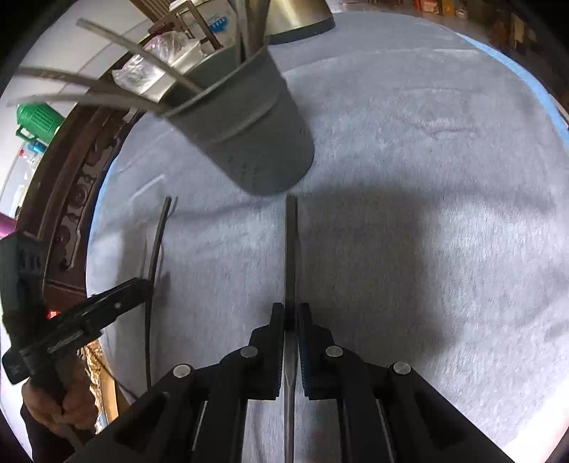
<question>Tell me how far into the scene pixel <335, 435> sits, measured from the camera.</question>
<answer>Close to 3.9 inches.</answer>
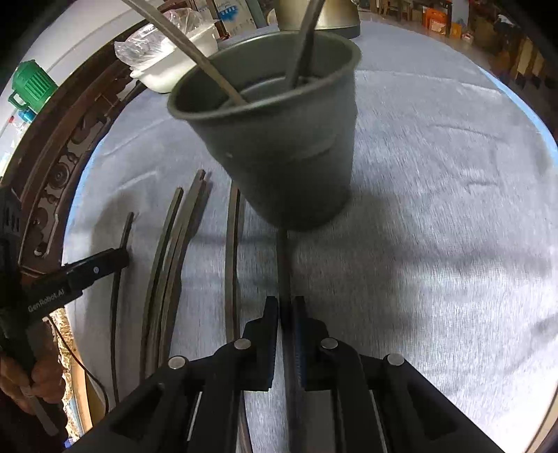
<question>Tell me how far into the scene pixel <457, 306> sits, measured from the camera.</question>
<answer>Close to 3.9 inches.</answer>
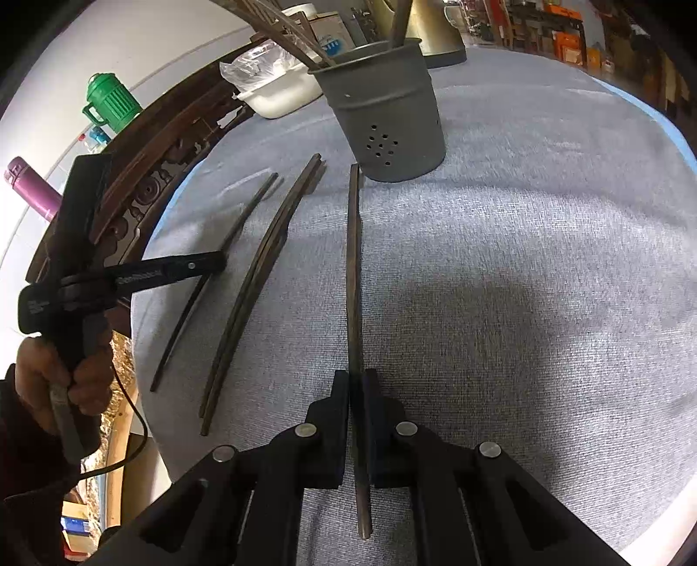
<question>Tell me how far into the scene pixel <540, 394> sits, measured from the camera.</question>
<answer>Close to 3.5 inches.</answer>
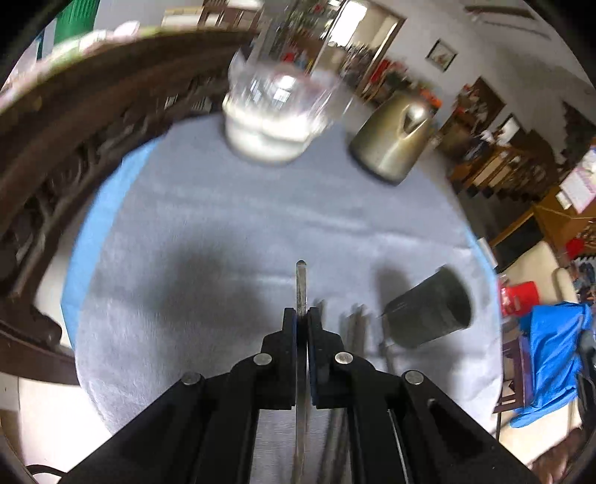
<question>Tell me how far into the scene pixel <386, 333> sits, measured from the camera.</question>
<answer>Close to 10.6 inches.</answer>
